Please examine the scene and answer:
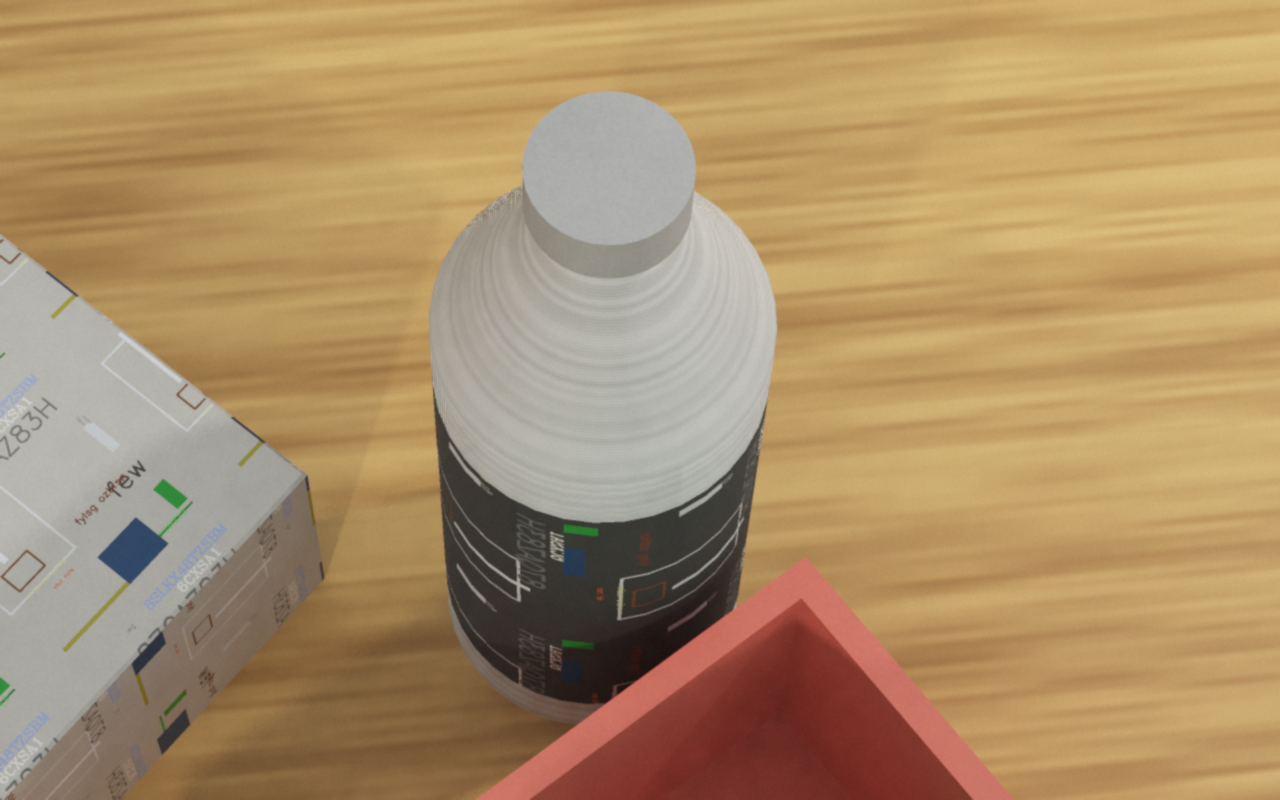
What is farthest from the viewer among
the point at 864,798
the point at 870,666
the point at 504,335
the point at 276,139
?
the point at 276,139

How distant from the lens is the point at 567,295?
1.950 feet

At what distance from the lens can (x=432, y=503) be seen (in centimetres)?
77.0

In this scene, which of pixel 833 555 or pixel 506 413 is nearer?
pixel 506 413

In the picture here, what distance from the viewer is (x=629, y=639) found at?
701mm

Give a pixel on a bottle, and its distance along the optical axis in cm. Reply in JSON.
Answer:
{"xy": [597, 409], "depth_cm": 60.9}

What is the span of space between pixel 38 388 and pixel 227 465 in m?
0.044

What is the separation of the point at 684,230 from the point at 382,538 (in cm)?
20.3

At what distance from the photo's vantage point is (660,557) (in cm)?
66.2

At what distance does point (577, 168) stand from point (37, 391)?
0.182m

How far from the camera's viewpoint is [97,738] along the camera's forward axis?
0.699 metres

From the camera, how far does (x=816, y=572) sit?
2.249 feet

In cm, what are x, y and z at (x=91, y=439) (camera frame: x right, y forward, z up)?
(-11.6, 70.7, -0.8)

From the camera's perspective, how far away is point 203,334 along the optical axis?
0.786 meters

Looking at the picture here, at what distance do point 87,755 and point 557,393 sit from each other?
0.156 meters

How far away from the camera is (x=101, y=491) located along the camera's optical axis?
27.64 inches

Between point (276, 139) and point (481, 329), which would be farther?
point (276, 139)

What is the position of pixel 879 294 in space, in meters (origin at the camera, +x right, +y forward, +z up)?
(0.057, 0.795, 0.025)
